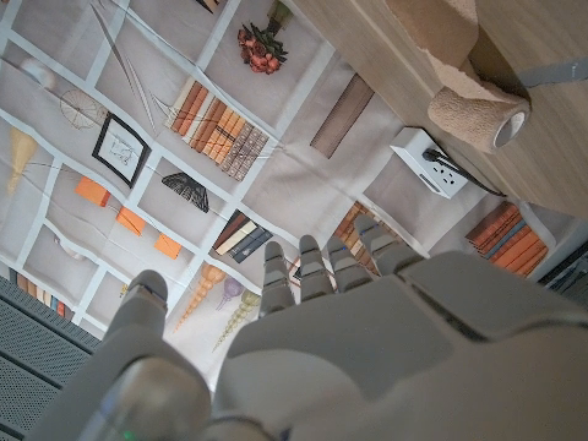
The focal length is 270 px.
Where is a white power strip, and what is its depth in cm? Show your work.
Position in the image: (412, 142)
Edge pixels: (400, 132), (456, 191)
Span in pixels = √((456 - 400)² + (191 - 132)²) = 81 px
Physical span ≈ 15.2 cm
Distance = focal length · physical span / span in pixels = 270 · 15.2 / 81 = 50.7 cm
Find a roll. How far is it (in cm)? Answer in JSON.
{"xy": [485, 121], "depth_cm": 26.4}
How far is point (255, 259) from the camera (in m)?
0.640
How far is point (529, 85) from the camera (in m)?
0.244
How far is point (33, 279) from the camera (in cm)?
67.9
